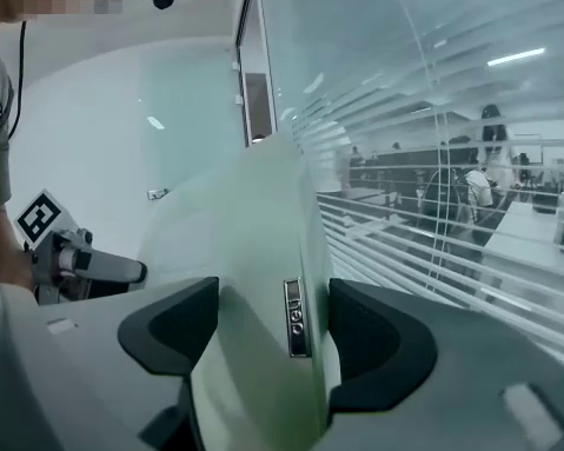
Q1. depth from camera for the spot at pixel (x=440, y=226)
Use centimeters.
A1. The depth is 20.4 cm.

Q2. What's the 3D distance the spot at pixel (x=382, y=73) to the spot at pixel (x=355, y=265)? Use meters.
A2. Somewhere around 0.392 m.

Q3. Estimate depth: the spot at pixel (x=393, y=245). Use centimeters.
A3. The camera is 29.5 cm from the spot at pixel (x=393, y=245).

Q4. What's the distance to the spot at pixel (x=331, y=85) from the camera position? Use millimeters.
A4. About 313 mm.

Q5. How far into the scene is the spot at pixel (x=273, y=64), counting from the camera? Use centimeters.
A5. Estimated at 50.4 cm.

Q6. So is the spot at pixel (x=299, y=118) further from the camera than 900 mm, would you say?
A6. no

